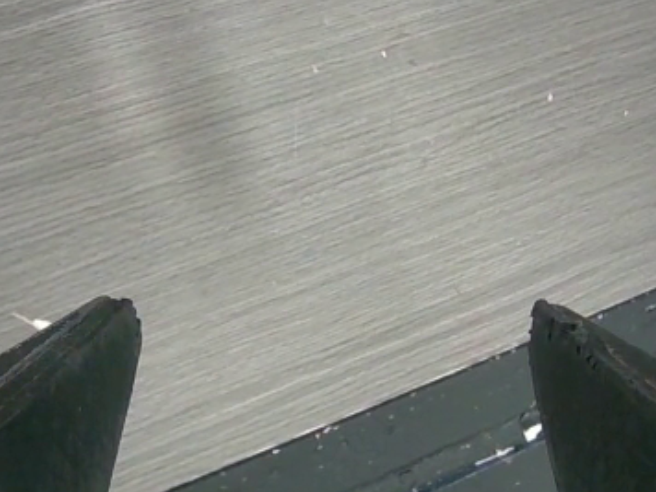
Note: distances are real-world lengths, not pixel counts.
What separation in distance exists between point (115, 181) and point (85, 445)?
0.699ft

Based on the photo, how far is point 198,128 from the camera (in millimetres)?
322

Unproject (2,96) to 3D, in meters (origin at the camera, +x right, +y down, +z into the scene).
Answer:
(-0.133, -0.061, 0.297)

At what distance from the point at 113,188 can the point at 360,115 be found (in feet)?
0.386

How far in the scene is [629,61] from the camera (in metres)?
0.379

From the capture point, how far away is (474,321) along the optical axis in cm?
38.7

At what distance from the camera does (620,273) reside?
1.340 feet

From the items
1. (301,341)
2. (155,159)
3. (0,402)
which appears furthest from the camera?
(301,341)

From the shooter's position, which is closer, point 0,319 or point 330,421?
point 0,319

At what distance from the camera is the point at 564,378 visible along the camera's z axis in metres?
0.125

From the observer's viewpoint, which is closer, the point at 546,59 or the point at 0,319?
the point at 0,319

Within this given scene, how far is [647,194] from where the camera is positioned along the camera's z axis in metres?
0.402

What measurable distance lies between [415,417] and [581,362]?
0.928 ft

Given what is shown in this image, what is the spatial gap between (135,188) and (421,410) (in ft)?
0.619

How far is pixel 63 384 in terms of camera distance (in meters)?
0.110

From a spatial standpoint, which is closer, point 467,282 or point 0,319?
point 0,319

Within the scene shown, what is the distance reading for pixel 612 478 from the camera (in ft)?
0.341

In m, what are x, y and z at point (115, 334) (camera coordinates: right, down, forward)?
(-0.039, 0.016, 0.135)

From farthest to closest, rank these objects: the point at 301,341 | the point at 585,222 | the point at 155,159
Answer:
the point at 585,222 → the point at 301,341 → the point at 155,159

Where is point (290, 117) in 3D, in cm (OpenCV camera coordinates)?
(-1.7, -6.0, 33.3)

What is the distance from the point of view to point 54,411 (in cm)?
10.7

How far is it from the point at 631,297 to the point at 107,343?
356 mm

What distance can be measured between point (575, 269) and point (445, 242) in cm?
8.4
